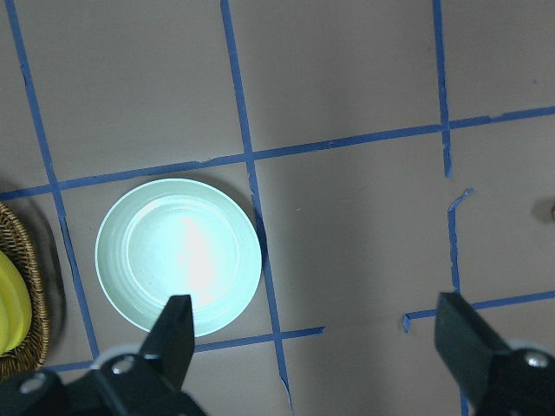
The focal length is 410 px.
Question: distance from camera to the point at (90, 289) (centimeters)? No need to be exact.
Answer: I'd estimate 51 cm.

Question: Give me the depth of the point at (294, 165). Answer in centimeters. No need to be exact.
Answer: About 49 cm from the camera.

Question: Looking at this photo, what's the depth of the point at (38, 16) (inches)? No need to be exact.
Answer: Depth: 18 in.

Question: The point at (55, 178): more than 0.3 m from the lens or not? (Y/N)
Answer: Y

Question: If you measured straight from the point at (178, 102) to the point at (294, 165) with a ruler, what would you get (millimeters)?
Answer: Close to 154 mm.

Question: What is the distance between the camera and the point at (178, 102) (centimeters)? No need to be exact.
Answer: Depth: 47 cm.

